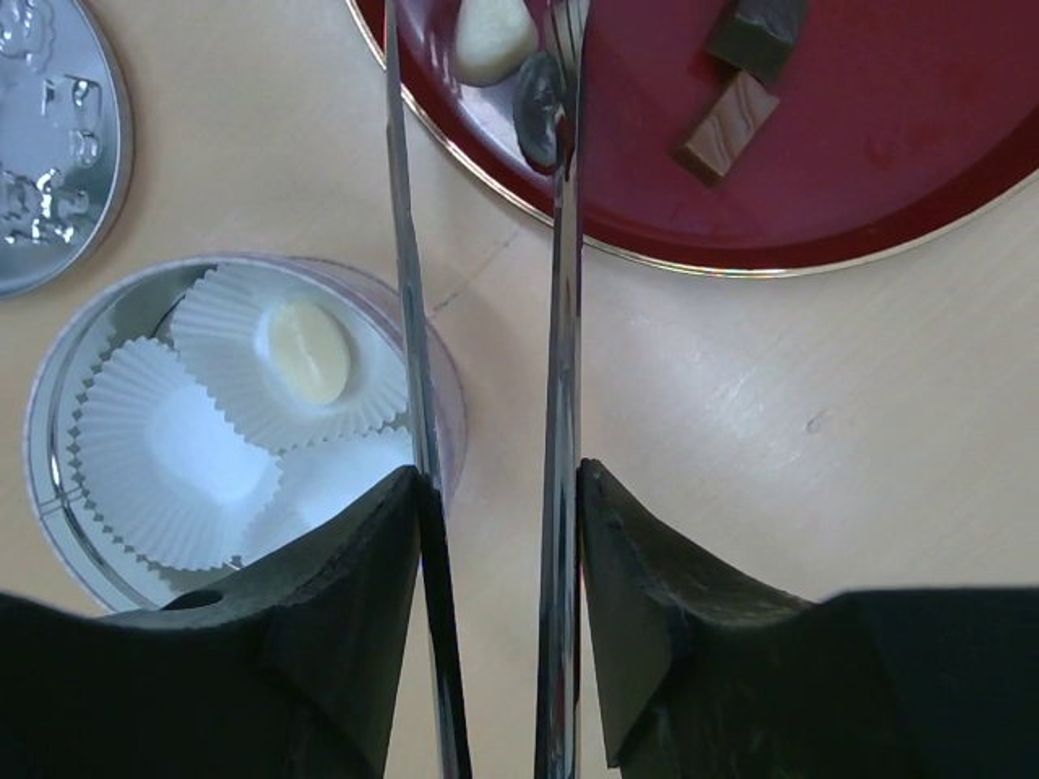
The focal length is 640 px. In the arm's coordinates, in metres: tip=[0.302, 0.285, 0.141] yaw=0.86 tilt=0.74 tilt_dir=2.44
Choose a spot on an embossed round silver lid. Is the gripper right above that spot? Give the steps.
Embossed round silver lid: at (67, 137)
Going straight down, the gripper lands at: (512, 404)
Offset right in the picture ≈ -0.166 m
Offset up in the picture ≈ 0.105 m
Picture right, in the arm's axes = (cos(yaw), sin(yaw)) = (cos(0.86), sin(0.86)) = (0.652, 0.758)
Picture up, in the arm's axes = (-sin(yaw), cos(yaw)) = (-0.758, 0.652)
Move = offset right × picture right + offset up × picture up = -0.166 × (0.652, 0.758) + 0.105 × (-0.758, 0.652) = (-0.188, -0.057) m
Goal = tip + move = (0.302, 0.285) + (-0.188, -0.057) = (0.114, 0.228) m
Length of the move = √((-0.188)² + (-0.057)²) = 0.196 m
Lined up (within 0.02 m)? 0.196 ≥ 0.02, so no
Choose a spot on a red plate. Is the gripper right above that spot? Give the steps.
Red plate: at (903, 125)
Going straight down, the gripper lands at: (512, 404)
Offset right in the picture ≈ 0.144 m
Offset up in the picture ≈ 0.102 m
Picture right, in the arm's axes = (cos(yaw), sin(yaw)) = (cos(0.86), sin(0.86)) = (0.652, 0.758)
Picture up, in the arm's axes = (-sin(yaw), cos(yaw)) = (-0.758, 0.652)
Move = offset right × picture right + offset up × picture up = 0.144 × (0.652, 0.758) + 0.102 × (-0.758, 0.652) = (0.017, 0.176) m
Goal = tip + move = (0.302, 0.285) + (0.017, 0.176) = (0.319, 0.461) m
Length of the move = √(0.017² + 0.176²) = 0.177 m
Lined up (within 0.02 m)? 0.177 ≥ 0.02, so no
